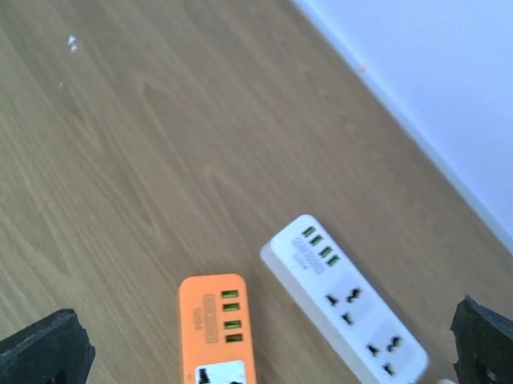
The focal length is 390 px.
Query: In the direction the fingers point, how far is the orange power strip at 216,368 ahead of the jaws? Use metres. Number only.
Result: 0.113
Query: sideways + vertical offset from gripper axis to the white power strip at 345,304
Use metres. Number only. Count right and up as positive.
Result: 0.061, -0.143
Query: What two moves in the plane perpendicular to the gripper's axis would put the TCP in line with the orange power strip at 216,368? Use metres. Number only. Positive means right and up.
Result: -0.036, -0.150
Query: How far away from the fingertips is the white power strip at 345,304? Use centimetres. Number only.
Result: 23.0
